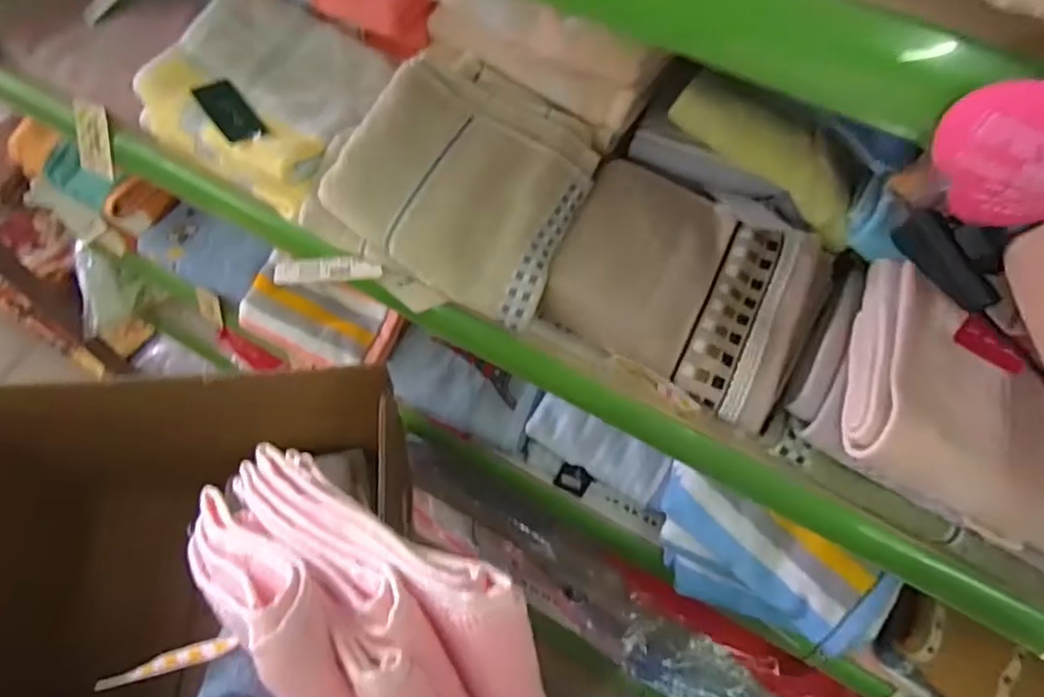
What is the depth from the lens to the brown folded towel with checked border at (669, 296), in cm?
46.8
